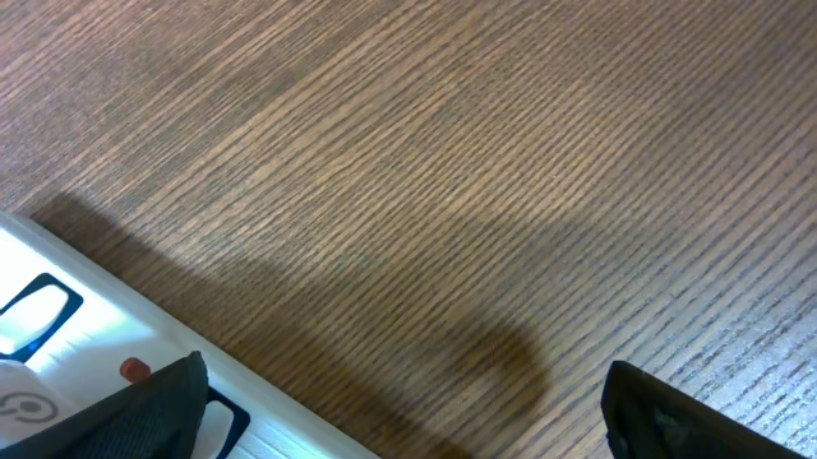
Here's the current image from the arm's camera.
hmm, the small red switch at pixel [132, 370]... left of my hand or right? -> left
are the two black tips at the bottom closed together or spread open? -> spread open
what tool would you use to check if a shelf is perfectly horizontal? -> a spirit level
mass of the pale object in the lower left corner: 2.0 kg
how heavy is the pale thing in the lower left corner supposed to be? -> 2.0 kg
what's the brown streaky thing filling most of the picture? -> it's a flat surface with a wood grain look.
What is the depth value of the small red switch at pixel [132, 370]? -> approximately 4.1 inches
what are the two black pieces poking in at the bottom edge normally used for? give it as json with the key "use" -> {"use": "gripping and picking up objects"}
